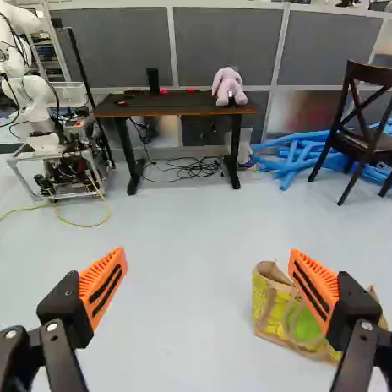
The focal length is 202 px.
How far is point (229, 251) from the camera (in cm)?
123.9
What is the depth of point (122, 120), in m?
1.438
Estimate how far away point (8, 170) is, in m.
1.926
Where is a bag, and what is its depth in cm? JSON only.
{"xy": [270, 313], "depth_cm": 84.0}
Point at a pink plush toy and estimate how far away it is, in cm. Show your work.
Location: (228, 85)
Endpoints: (228, 66), (229, 103)
Size in pixels = √((229 − 228)² + (103 − 66)²) = 37 px
True size ≈ 24.2 cm
Distance from the camera = focal length × true size ÷ size in pixels = 202 × 24.2 ÷ 37 = 132.1 cm
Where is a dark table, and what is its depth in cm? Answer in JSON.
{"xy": [167, 106], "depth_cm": 134.5}
